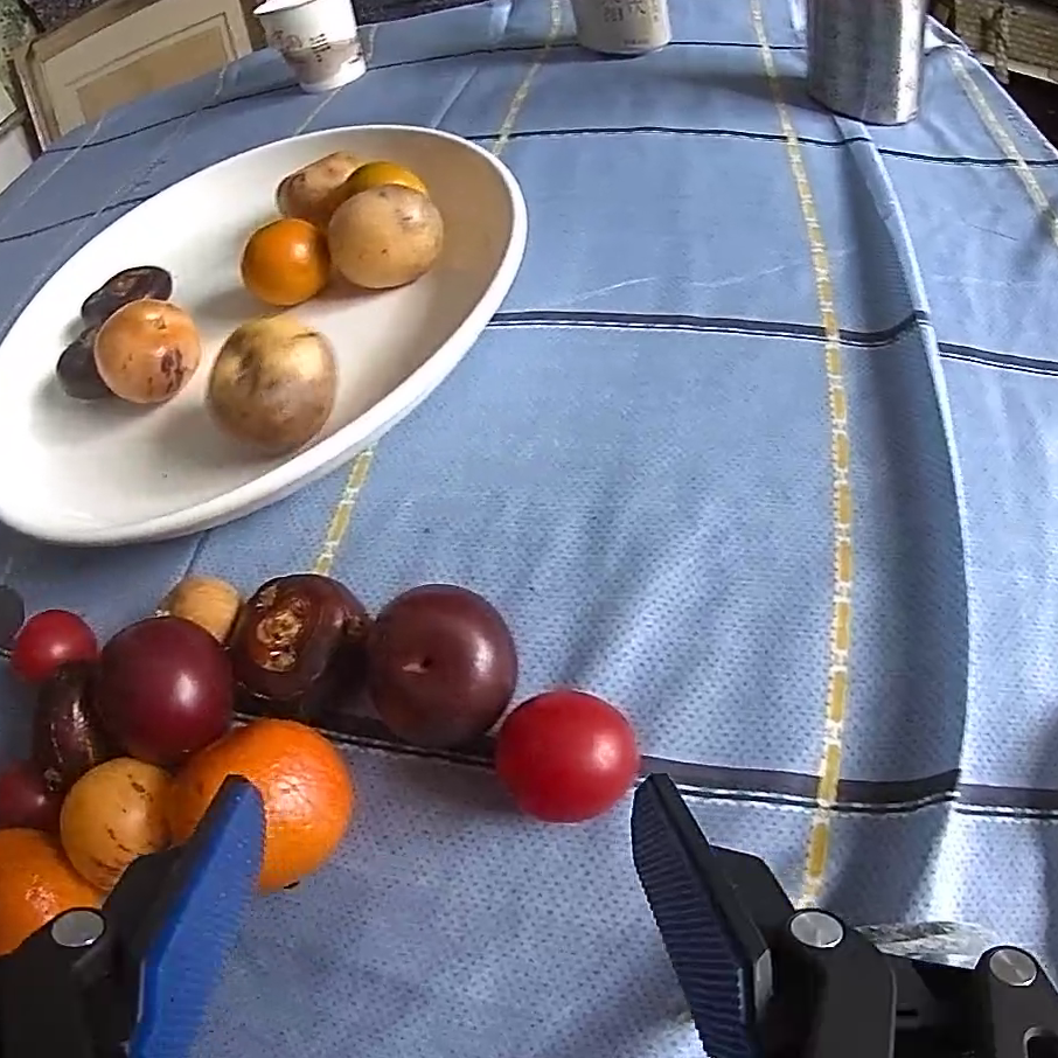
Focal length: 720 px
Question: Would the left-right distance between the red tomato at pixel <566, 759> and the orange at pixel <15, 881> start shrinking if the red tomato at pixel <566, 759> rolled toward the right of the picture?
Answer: no

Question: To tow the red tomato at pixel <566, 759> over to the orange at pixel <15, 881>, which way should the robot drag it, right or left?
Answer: left

